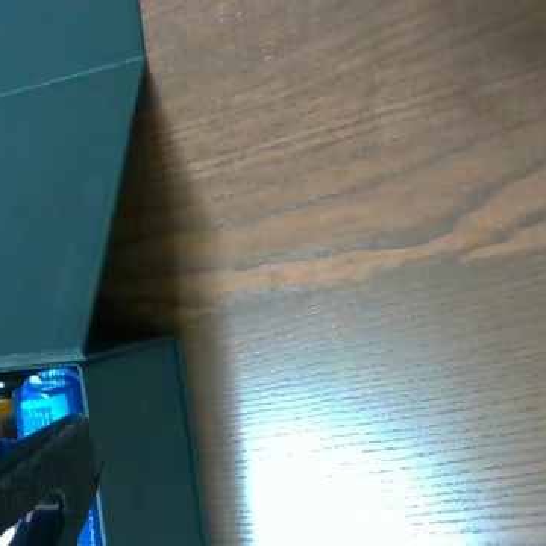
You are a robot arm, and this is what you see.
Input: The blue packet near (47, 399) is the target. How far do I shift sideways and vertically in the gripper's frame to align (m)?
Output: left 0.128; down 0.075
